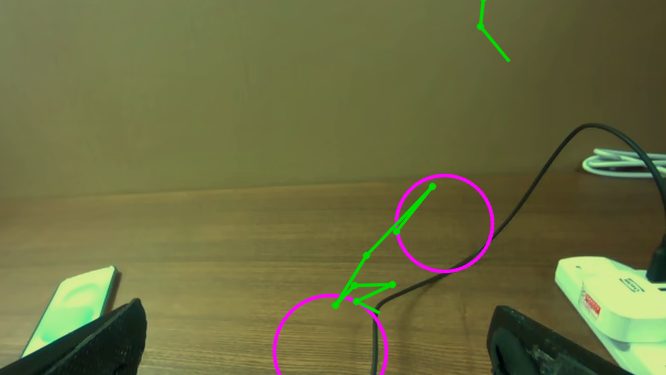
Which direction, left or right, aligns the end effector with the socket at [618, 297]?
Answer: That's right.
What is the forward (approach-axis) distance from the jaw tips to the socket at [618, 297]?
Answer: 0.150 meters in the pointing direction.
